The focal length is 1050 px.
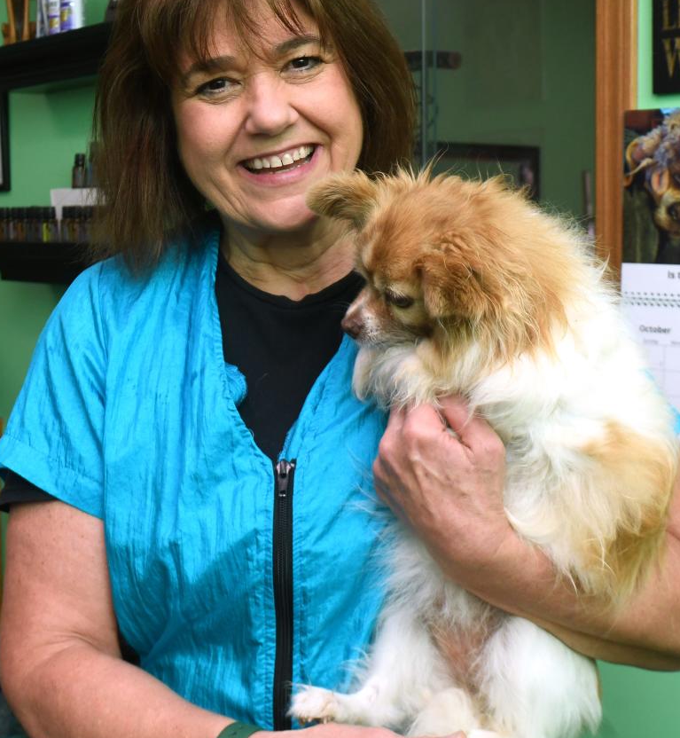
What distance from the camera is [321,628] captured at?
4.80ft

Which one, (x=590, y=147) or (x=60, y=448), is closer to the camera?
(x=60, y=448)

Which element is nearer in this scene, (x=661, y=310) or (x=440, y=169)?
(x=661, y=310)

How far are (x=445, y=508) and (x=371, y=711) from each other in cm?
34

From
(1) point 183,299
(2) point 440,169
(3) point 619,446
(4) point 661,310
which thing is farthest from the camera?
(2) point 440,169

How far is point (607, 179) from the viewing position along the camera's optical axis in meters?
2.21

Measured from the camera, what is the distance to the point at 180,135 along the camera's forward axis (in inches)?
64.7

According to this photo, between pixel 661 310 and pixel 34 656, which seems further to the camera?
pixel 661 310

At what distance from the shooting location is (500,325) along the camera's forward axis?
1.34m

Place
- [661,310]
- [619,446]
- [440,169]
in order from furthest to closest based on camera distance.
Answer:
[440,169], [661,310], [619,446]

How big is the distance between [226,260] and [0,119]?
273 centimetres

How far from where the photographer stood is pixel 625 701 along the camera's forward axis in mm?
2341

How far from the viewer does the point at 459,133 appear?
9.35ft

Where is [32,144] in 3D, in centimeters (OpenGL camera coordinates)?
(-117, 86, -397)

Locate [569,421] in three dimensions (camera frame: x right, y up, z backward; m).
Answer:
(0.31, -0.07, -1.40)

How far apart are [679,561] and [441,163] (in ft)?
5.22

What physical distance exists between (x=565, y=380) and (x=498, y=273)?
0.17m

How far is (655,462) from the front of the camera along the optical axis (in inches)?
55.1

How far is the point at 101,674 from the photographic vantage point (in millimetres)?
1414

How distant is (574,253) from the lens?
148cm

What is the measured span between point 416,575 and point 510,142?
160 centimetres

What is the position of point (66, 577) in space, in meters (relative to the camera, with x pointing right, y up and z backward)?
(-0.39, -0.30, -1.51)

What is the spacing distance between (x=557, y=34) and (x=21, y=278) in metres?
2.02
